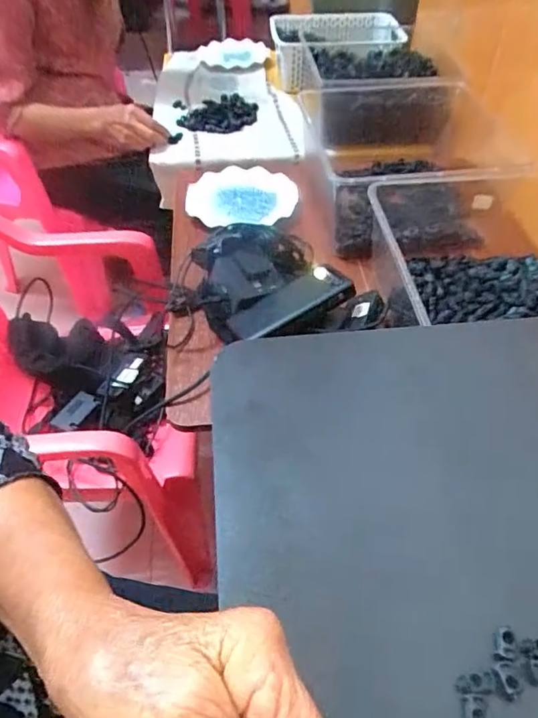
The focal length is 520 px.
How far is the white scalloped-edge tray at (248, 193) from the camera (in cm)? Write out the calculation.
Endpoints: (185, 199), (298, 193)
True span ≈ 19.7 cm
Apparent span = √((298 − 185)² + (199 − 193)²) = 113 px
Depth = focal length × true span ÷ apparent span = 520 × 19.7 ÷ 113 = 90.7 cm
